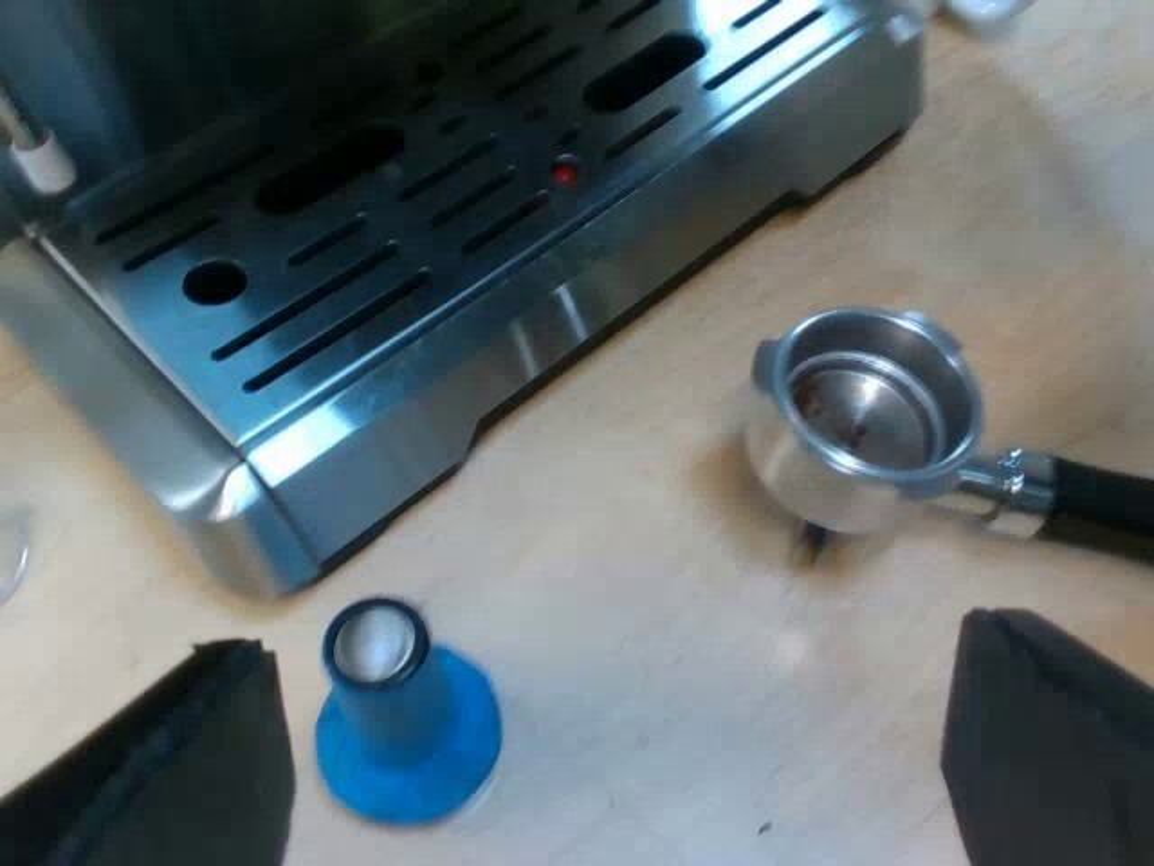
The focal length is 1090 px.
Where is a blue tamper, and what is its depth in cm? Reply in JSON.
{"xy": [410, 720], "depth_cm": 26.4}
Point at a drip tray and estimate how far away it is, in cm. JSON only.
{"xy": [354, 271], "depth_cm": 33.6}
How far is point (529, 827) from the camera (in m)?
0.30
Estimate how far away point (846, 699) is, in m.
0.32
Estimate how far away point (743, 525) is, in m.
0.35
